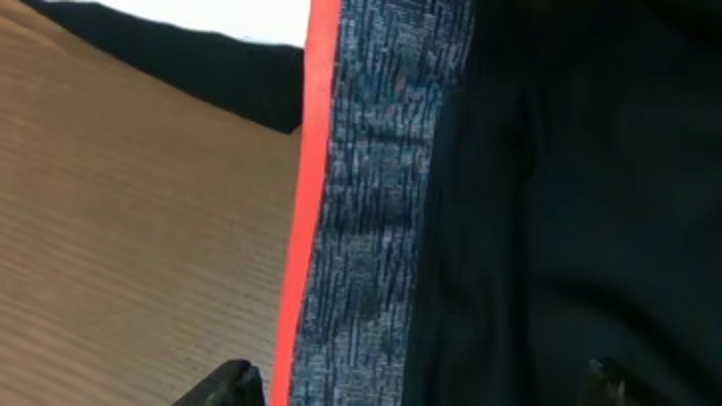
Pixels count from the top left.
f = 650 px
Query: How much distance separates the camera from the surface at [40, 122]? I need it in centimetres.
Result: Roughly 27.8 cm
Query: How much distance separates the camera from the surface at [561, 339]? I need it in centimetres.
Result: Roughly 23.4 cm
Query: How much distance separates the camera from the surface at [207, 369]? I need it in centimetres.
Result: Roughly 26.8 cm
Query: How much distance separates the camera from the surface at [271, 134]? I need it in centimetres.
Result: Roughly 25.8 cm
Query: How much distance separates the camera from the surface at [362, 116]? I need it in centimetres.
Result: Roughly 19.5 cm
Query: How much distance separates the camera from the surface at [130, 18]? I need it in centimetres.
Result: Roughly 25.9 cm
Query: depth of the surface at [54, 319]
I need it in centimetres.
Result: Roughly 28.1 cm
